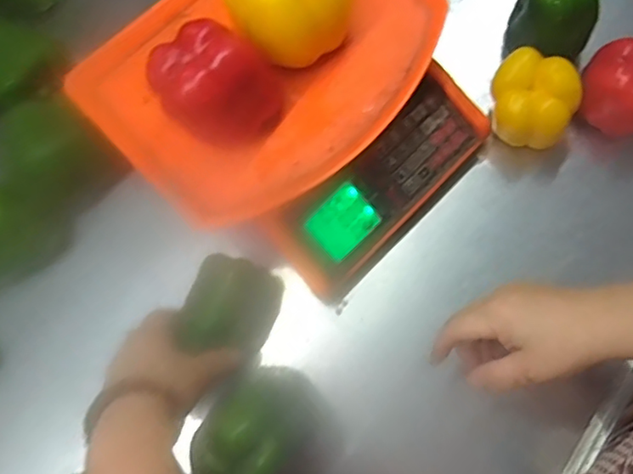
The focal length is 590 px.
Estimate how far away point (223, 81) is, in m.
0.412
